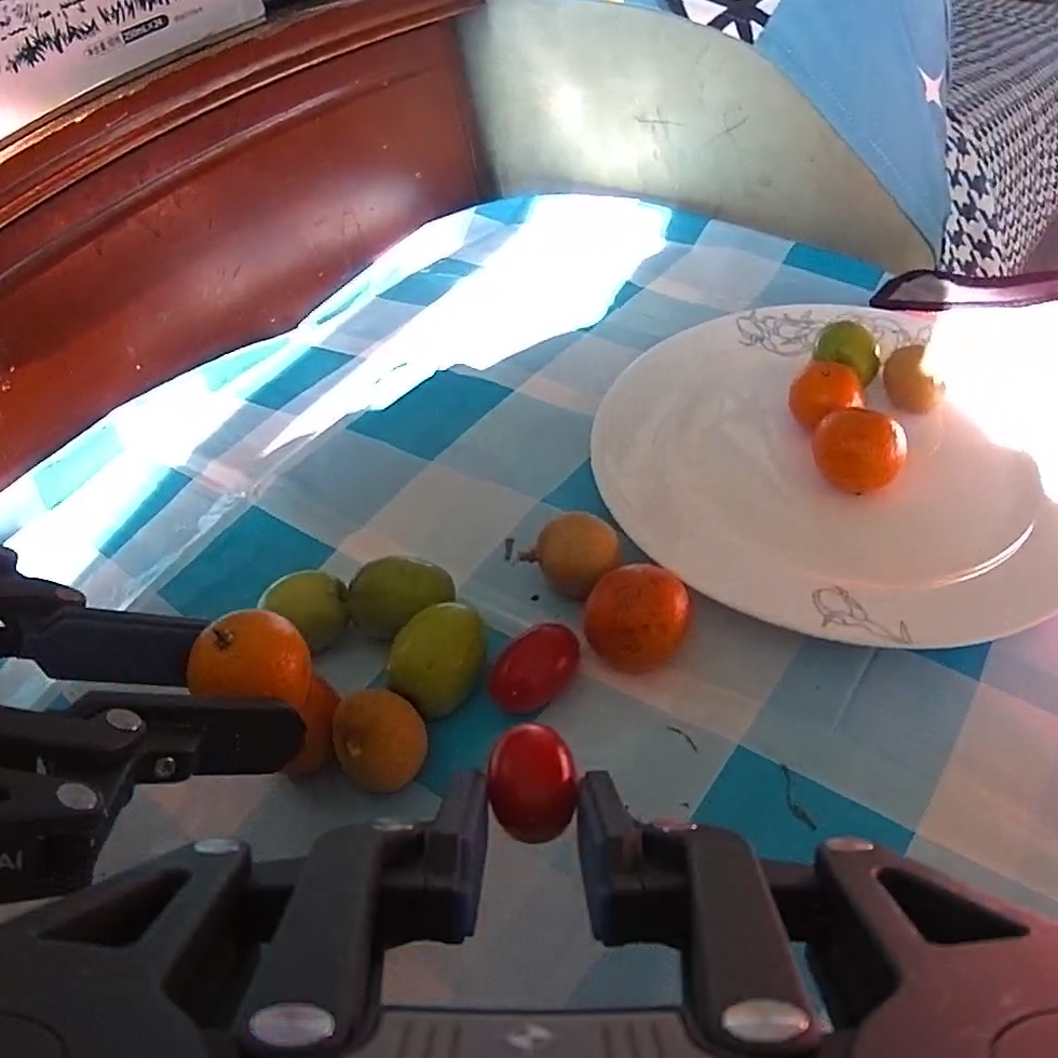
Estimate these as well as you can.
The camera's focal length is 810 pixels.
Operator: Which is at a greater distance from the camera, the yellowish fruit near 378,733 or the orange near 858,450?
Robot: Farther: the orange
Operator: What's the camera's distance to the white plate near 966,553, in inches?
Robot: The white plate near 966,553 sits about 9.5 inches away.
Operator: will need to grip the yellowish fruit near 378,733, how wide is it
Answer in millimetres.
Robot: Just about 27 millimetres.
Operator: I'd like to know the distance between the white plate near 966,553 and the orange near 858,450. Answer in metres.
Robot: My estimate is 0.051 metres.
